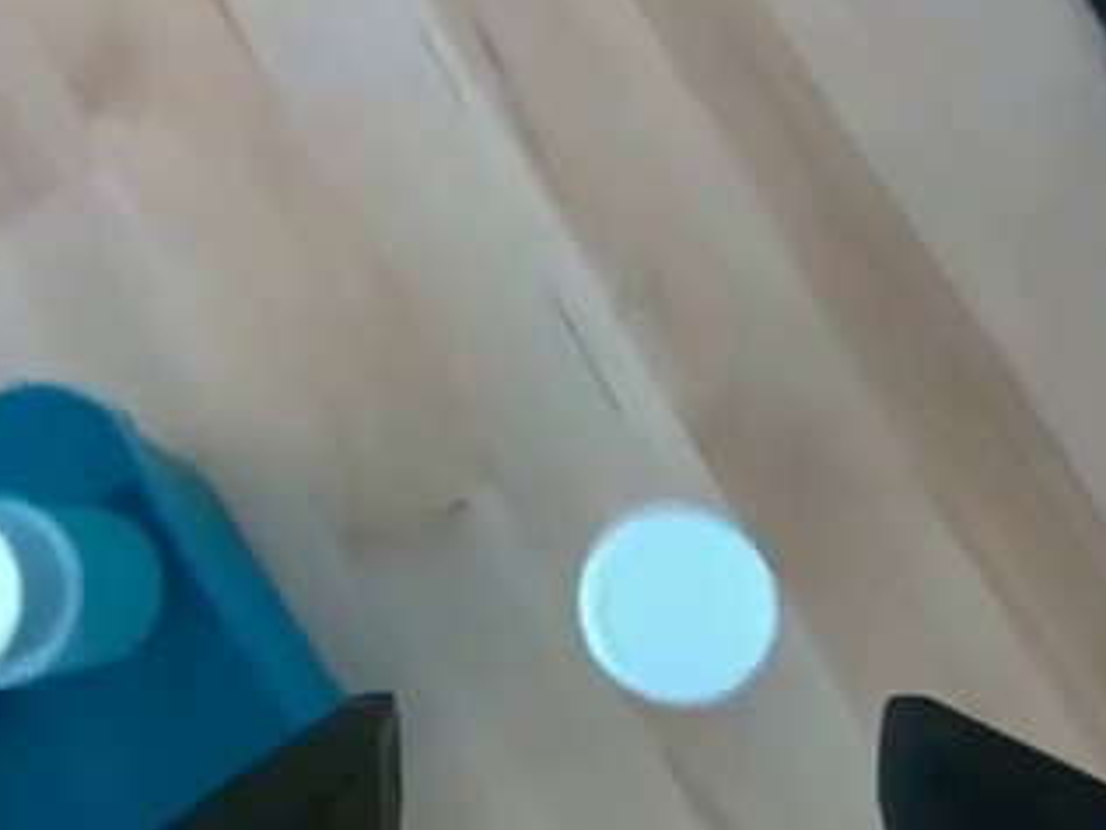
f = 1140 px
Let me know whether the lone bottle exceeds 80 millimeters in width. Answer yes or no.
no
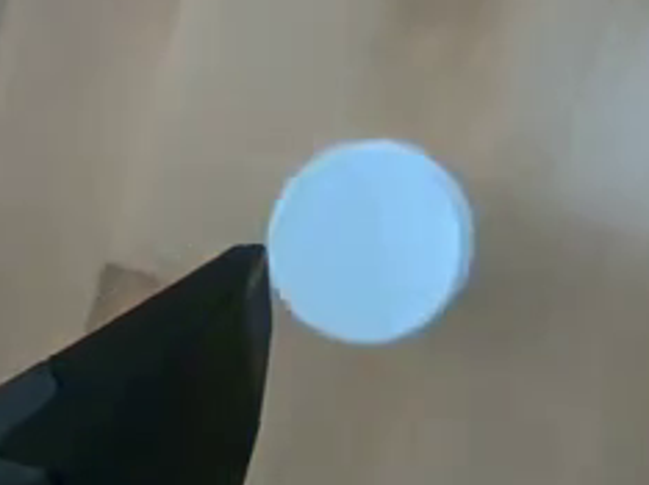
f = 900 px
Let me know whether the white cap exceeds 17 millimeters in width. Answer yes or no.
yes
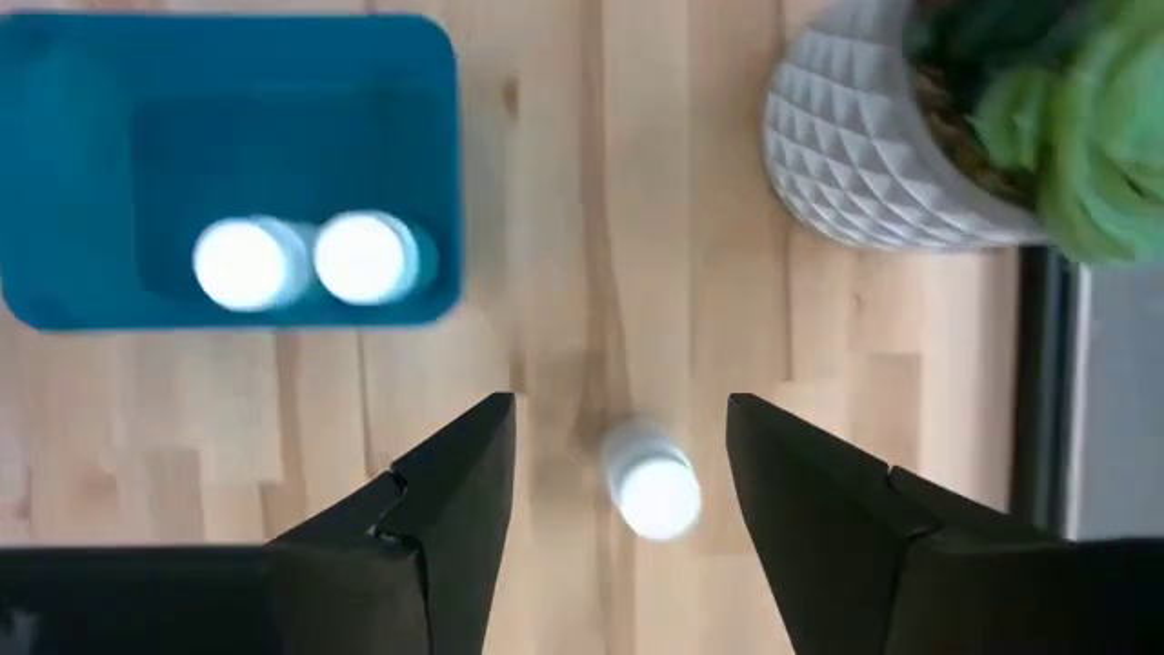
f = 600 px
Let me know whether the bottle exceeds 73 millimeters in width. Answer yes or no.
no
